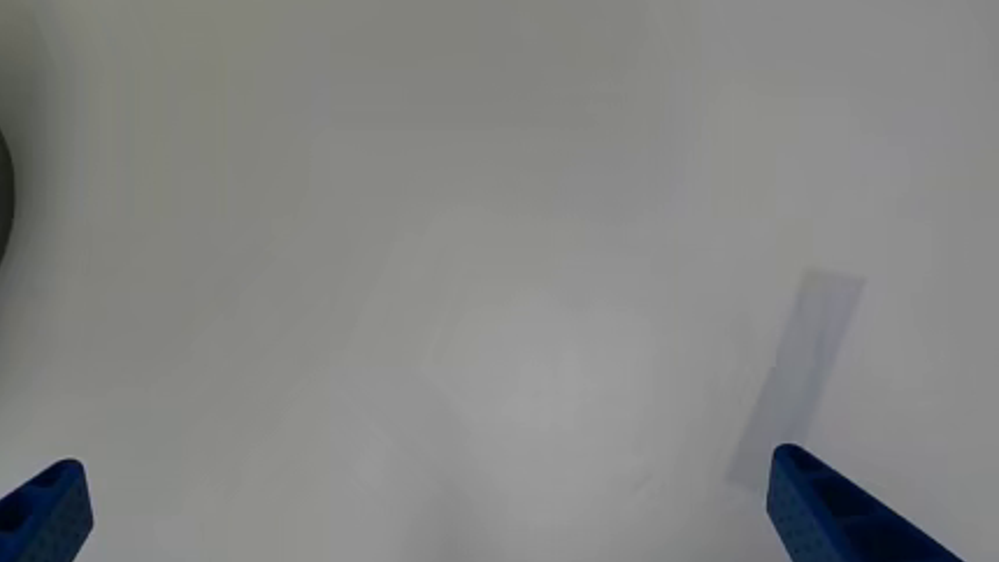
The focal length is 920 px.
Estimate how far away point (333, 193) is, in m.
0.383
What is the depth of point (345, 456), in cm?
34.9
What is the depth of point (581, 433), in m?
0.334
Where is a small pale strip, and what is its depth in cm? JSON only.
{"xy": [807, 370], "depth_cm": 32.4}
